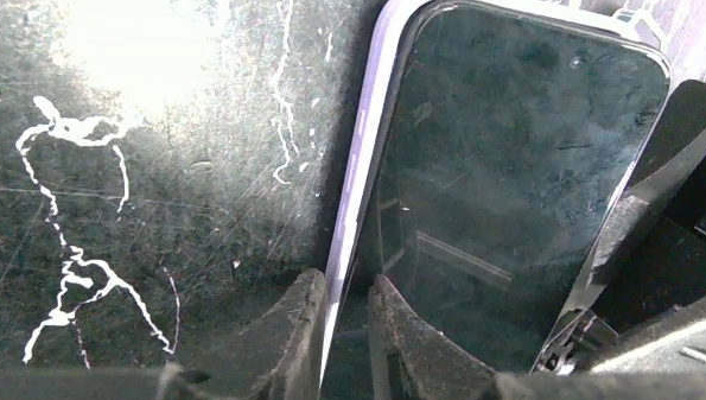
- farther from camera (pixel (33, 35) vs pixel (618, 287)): pixel (618, 287)
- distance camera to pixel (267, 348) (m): 0.088
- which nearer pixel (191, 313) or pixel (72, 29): pixel (72, 29)
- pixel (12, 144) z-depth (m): 0.081
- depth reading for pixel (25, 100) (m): 0.080
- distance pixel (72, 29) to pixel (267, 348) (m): 0.060
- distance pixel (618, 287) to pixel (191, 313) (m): 0.173
